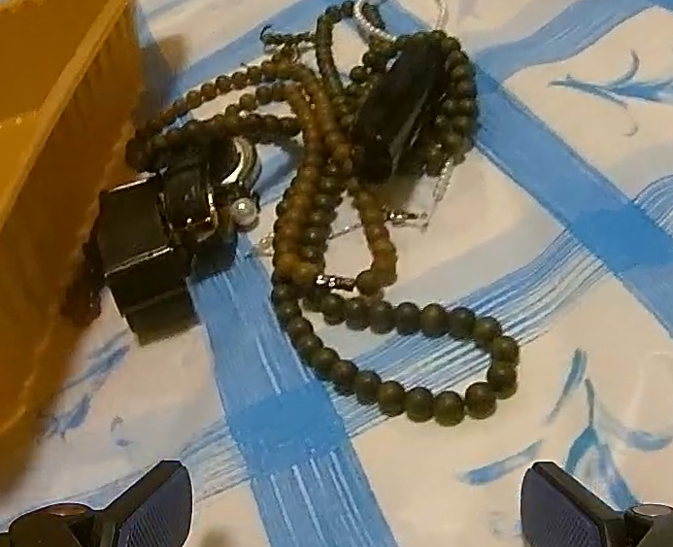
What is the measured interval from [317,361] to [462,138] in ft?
0.333

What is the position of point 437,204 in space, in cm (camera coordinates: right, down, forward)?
(3.4, -2.3, 24.2)

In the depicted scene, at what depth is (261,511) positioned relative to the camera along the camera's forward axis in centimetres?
18.3

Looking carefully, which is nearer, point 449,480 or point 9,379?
point 449,480

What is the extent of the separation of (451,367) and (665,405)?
59 millimetres

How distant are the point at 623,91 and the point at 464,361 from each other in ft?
0.436

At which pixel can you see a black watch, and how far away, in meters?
[165, 232], 0.241 meters

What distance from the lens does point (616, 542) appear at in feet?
0.293

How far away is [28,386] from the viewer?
23.6 centimetres

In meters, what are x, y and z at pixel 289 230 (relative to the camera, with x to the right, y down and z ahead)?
(-0.015, -0.014, 0.241)

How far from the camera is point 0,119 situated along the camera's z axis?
1.278 ft

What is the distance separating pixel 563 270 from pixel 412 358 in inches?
2.05

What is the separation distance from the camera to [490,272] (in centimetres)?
21.5

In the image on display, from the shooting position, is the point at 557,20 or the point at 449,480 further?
the point at 557,20

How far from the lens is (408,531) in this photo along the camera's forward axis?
16.8 centimetres

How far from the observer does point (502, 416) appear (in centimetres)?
18.2

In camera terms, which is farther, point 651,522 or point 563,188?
point 563,188

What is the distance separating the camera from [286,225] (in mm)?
243
